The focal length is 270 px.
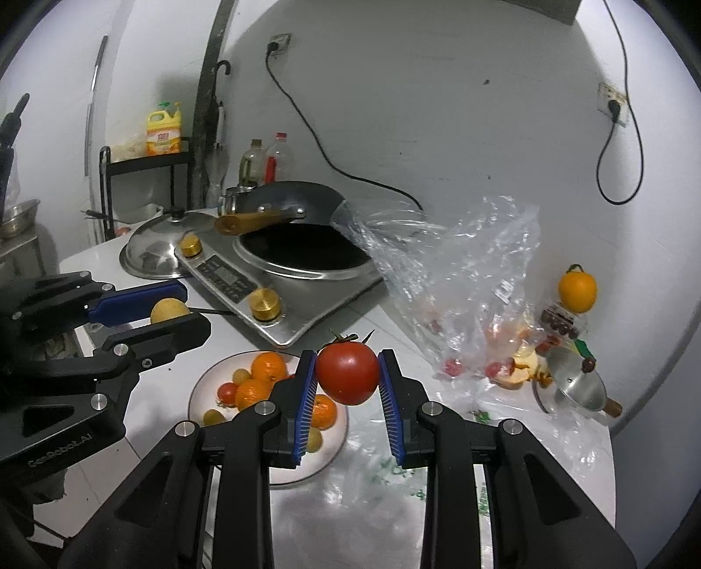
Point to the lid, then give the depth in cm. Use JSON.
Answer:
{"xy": [154, 250], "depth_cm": 48.6}

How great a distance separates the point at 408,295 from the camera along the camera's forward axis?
45.1cm

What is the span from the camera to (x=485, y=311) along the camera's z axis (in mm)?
373

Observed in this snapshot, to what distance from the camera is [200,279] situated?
1.270ft

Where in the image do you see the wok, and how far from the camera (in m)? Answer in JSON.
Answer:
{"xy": [301, 204], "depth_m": 0.498}

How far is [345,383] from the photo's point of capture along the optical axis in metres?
0.105

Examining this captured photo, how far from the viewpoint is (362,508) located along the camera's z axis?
20.1 cm

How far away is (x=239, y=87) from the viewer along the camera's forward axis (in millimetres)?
750

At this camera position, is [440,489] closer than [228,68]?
Yes

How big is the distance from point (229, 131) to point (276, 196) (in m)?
0.610

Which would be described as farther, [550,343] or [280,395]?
[550,343]

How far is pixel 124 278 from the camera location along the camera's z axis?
0.426 meters

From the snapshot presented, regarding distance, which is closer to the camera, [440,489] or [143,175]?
[440,489]

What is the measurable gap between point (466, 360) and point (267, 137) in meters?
0.860

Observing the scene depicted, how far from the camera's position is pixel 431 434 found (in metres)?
0.071

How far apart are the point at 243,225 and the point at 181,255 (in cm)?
23.1

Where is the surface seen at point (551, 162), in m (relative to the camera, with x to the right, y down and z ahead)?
(0.467, -0.283, 0.433)

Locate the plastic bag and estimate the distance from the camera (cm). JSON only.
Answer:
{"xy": [474, 279], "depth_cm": 35.5}

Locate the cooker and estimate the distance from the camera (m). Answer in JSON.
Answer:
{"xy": [280, 279], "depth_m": 0.394}

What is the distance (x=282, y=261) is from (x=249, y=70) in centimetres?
84.4

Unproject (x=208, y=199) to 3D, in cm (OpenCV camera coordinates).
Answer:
(-56.4, -35.3, 95.9)

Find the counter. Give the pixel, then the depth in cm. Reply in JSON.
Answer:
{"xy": [387, 516], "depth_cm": 19.6}
